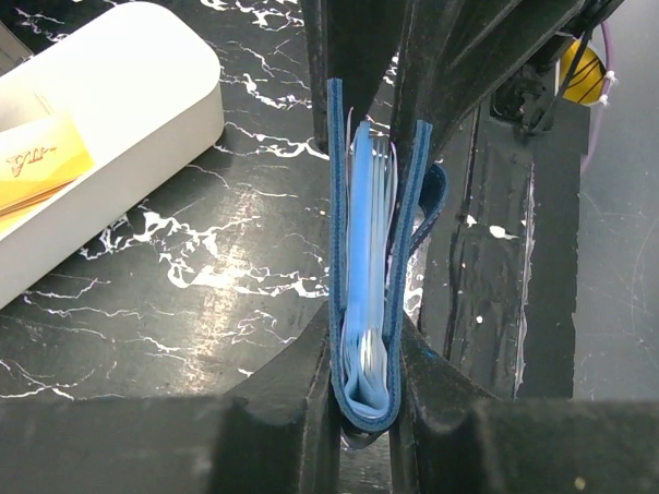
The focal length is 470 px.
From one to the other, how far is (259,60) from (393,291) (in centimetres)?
43.8

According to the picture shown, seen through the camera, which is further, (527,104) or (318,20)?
(527,104)

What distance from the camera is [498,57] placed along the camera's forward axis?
0.137m

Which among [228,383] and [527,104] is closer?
[228,383]

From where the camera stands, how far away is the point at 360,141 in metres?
0.114

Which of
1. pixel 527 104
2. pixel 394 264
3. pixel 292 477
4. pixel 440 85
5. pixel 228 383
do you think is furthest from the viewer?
pixel 527 104

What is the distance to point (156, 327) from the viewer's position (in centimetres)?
38.8

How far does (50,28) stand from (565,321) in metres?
0.554

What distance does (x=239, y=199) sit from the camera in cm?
43.0

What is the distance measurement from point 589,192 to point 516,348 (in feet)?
0.634

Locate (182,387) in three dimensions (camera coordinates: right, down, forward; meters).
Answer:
(-0.113, 0.110, 0.375)

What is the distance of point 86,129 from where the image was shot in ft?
1.410

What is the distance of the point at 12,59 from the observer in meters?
0.428

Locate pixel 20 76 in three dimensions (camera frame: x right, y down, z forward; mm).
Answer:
(-222, -123, 361)

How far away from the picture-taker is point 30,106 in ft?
1.250

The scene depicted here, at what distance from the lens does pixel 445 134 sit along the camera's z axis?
0.138 meters

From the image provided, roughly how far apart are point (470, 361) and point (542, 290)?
102mm

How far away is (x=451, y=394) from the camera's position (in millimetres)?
75

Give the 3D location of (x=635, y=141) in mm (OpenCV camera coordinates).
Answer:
(347, -121, 506)

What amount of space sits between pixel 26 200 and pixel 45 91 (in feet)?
0.308

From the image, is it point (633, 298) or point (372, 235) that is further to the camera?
point (633, 298)

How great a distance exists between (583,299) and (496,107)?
0.218 metres

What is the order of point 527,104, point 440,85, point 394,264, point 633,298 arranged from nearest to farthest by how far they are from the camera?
point 394,264, point 440,85, point 633,298, point 527,104
